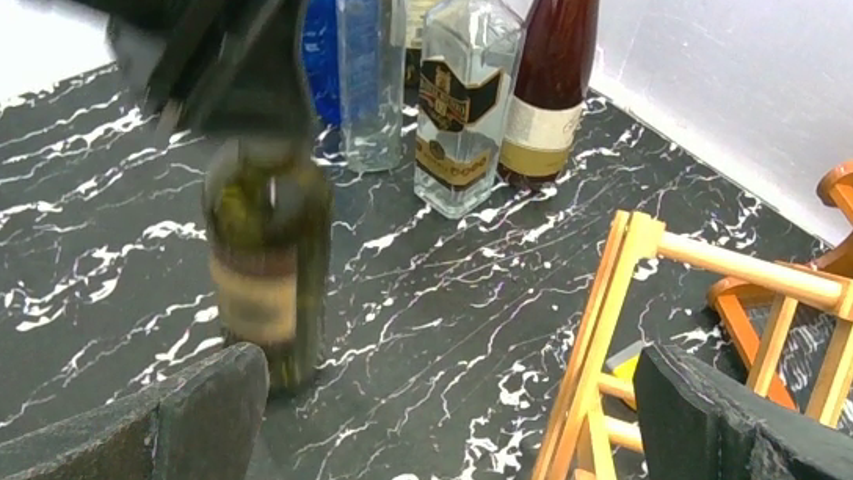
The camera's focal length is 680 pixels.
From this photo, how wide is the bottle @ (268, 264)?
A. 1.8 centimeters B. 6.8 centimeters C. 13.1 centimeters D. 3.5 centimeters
B
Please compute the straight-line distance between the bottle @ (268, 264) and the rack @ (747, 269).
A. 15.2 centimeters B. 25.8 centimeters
B
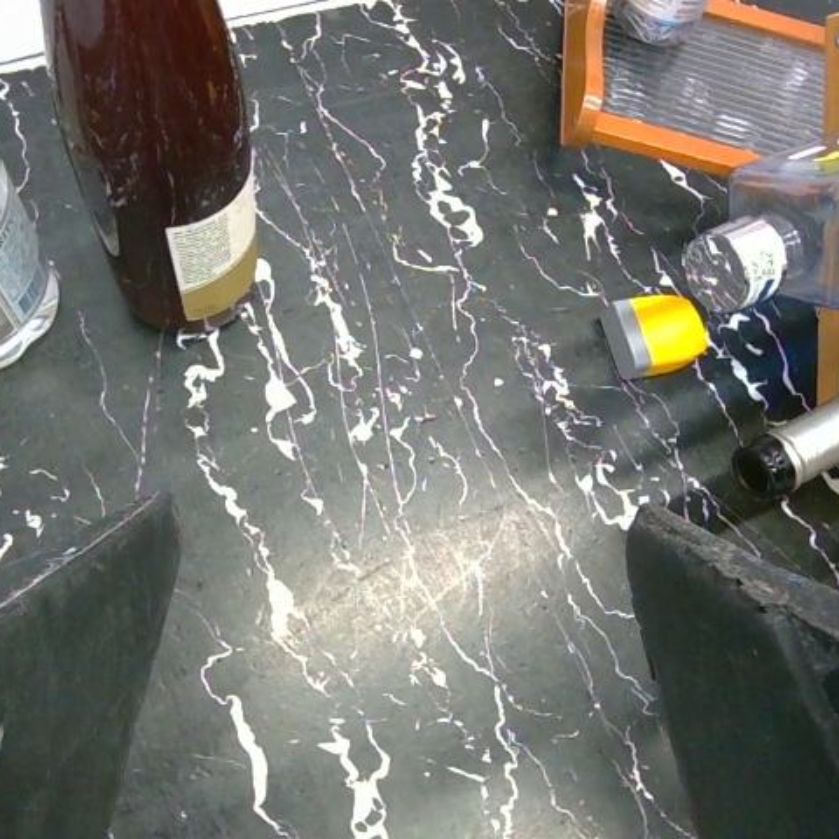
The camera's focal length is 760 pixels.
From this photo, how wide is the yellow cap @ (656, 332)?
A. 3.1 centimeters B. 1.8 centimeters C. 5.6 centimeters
C
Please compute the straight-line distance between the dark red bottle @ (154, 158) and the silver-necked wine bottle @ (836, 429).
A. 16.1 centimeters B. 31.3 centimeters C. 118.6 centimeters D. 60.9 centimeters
B
